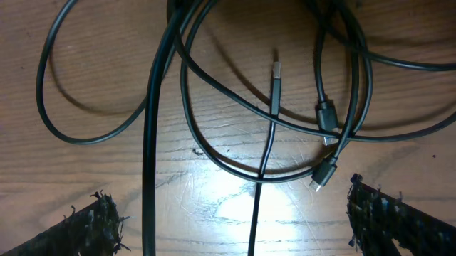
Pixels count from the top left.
What forward advance puts the fingertips level with the plug seen at (326, 168) (centimetres)? Answer: 8.0 cm.
What lateral correction lines the TCP up with the plug seen at (326, 168) (centimetres)? Answer: 7.9 cm right.
